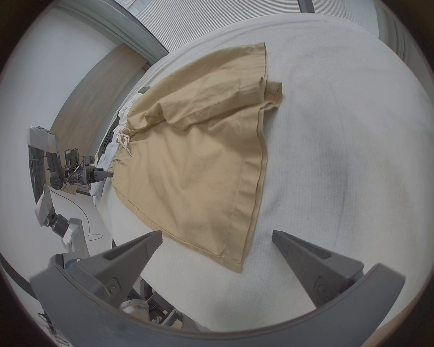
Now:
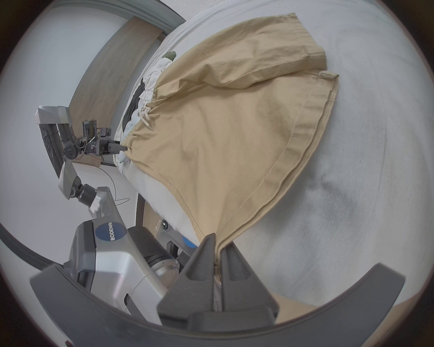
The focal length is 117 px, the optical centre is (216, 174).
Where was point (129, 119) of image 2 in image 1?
[104, 152]
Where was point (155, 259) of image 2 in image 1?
[123, 298]
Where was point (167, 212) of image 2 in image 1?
hidden
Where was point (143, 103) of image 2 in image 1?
[116, 138]
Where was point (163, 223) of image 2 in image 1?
hidden
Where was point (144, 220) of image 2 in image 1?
hidden
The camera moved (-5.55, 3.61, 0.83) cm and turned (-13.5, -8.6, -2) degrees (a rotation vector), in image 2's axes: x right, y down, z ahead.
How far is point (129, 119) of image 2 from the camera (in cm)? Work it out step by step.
In image 1: (104, 152)
Lens distortion: too large to triangulate
Estimated depth ≈ 47.2 cm
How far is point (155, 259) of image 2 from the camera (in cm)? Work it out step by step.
In image 1: (123, 298)
Lens distortion: too large to triangulate
Estimated depth ≈ 22.6 cm
